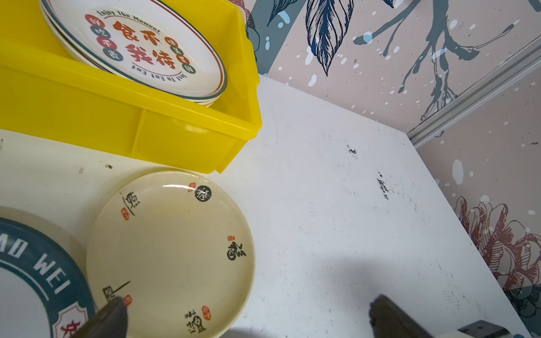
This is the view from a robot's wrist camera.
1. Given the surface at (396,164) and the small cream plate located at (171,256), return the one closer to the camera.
The small cream plate located at (171,256).
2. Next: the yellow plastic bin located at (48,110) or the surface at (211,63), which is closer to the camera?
The yellow plastic bin located at (48,110).
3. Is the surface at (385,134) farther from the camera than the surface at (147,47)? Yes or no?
Yes.
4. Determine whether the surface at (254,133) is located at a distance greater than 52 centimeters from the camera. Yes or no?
No.
